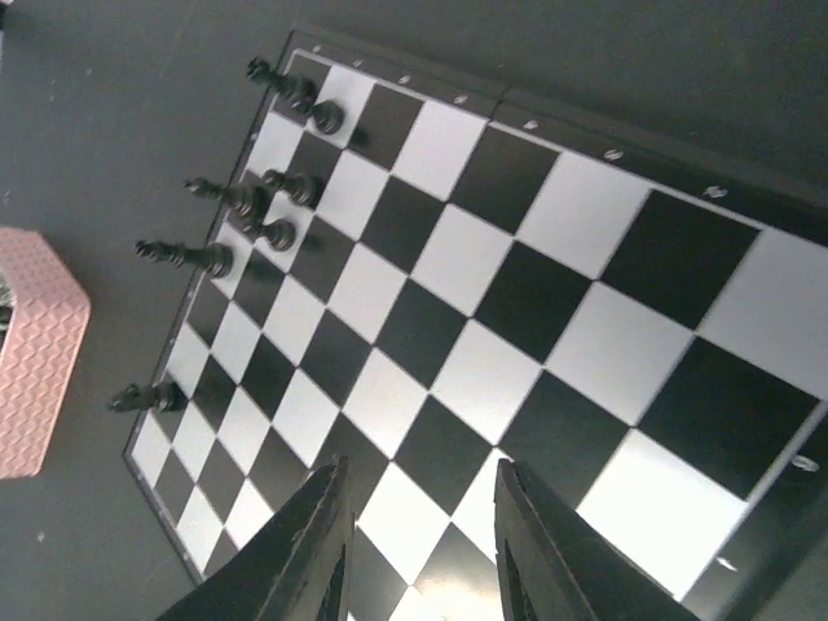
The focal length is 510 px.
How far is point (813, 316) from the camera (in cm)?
12.3
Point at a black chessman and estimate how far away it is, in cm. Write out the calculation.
Position in the image: (214, 258)
Opposite edges: (145, 258), (231, 261)
Span in pixels = √((231 - 145)² + (261 - 258)²) = 86 px
Actual span ≈ 4.0 cm
Distance = focal length × actual span / span in pixels = 510 × 4.0 / 86 = 23.7 cm
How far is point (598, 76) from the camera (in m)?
0.176
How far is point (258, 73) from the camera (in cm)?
22.5
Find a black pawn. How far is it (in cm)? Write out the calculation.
Position in the image: (303, 188)
Opposite edges: (264, 182), (321, 193)
Span in pixels = √((321 - 264)² + (193 - 182)²) = 58 px
Actual span ≈ 2.6 cm
Distance = focal length × actual span / span in pixels = 510 × 2.6 / 58 = 22.9 cm
